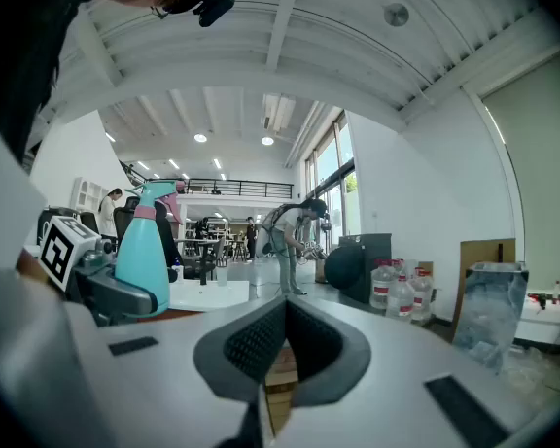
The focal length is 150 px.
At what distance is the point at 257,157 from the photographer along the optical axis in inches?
262.68

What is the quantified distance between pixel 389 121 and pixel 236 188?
20.400ft

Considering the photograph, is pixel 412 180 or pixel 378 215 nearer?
pixel 412 180

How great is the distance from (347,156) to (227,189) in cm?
519.5

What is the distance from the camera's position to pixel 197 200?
227.03 inches

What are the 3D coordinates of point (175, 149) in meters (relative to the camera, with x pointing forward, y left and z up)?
(5.803, 5.006, 3.557)

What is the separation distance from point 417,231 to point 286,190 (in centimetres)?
600.2

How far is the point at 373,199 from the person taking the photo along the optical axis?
2.229m

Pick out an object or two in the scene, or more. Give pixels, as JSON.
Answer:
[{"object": "bottle", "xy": [147, 254]}]

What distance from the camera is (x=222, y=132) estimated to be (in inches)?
228.69

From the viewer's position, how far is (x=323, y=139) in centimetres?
454.9

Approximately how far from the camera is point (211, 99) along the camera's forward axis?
409.7 centimetres

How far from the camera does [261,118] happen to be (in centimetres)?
487.7

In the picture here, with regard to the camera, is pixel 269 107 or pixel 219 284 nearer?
pixel 219 284

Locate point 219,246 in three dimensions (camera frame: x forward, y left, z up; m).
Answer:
(2.425, 1.044, -0.383)

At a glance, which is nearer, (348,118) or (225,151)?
(348,118)

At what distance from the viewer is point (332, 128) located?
395.3cm

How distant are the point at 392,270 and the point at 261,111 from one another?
6085 mm
